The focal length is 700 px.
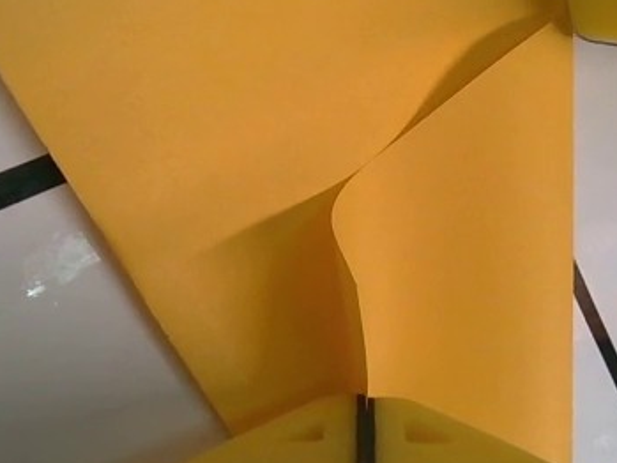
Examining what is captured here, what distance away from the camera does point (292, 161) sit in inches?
3.97

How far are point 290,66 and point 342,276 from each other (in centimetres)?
3.2

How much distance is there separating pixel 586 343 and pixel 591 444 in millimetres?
18

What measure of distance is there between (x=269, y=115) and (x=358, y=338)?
34mm

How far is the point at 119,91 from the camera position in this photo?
0.089 metres

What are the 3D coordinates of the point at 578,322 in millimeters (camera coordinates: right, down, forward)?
(50, 17, 126)

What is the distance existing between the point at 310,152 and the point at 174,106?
0.83 inches

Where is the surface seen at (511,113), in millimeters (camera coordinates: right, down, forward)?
(36, -21, 121)

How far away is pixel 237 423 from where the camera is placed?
9.2cm

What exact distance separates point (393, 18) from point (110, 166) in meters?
0.053

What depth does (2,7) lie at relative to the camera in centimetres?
8.4

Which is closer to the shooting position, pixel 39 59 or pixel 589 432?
pixel 39 59

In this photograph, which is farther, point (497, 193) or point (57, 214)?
point (497, 193)

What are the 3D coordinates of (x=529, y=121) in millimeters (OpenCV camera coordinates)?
(40, -20, 122)

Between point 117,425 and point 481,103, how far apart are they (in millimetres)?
76

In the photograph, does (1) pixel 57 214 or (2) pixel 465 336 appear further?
(2) pixel 465 336

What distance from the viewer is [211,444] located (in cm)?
9.1

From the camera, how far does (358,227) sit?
0.339 feet

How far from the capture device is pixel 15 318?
0.082 m

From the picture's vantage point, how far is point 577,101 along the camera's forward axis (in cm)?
13.4

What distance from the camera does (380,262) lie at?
10.4cm
